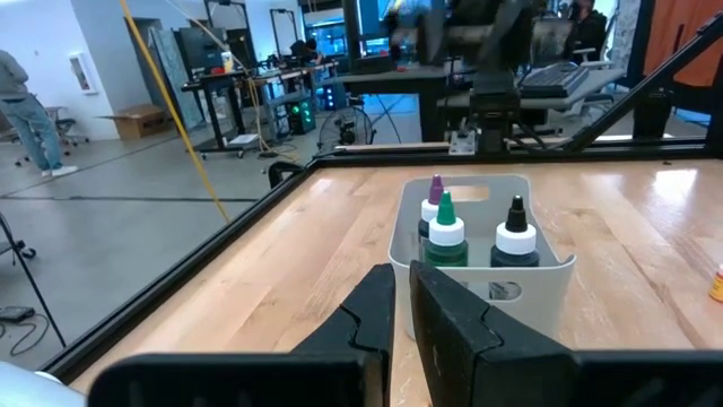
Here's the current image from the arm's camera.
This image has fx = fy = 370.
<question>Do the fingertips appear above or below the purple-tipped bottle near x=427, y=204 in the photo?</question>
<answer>Below</answer>
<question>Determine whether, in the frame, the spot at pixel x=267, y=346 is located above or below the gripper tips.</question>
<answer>Below</answer>
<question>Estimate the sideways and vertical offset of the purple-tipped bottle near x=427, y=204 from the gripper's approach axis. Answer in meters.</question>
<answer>Right 0.045 meters, then down 0.053 meters</answer>
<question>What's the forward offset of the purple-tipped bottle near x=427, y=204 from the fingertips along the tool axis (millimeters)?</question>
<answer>211 millimeters</answer>
